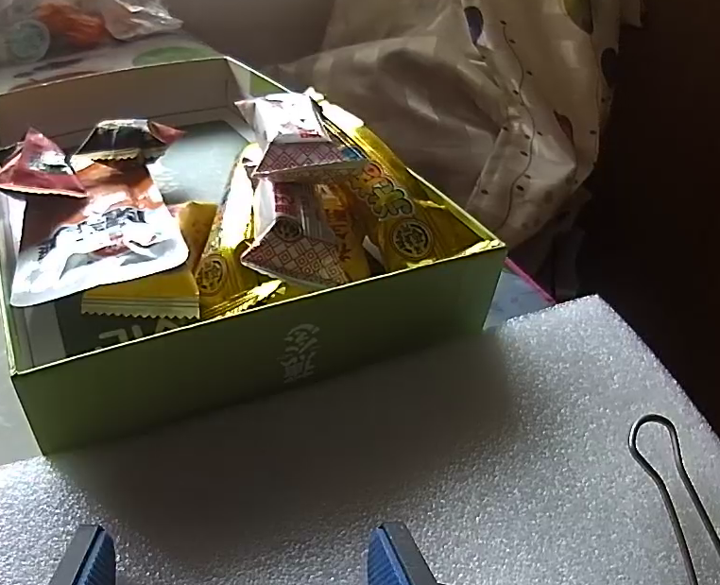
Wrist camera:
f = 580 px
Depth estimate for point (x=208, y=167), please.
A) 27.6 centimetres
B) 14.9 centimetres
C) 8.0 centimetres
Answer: A)
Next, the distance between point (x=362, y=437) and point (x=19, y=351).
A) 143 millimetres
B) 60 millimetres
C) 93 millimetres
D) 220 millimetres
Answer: C)
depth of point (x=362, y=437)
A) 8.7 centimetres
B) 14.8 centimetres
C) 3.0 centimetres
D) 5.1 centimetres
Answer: B)
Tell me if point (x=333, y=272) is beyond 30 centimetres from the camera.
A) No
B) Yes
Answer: A)
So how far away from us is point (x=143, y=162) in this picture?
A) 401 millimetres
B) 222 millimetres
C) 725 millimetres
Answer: B)
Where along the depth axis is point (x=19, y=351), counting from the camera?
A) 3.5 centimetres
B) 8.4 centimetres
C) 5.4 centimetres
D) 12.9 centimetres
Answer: D)
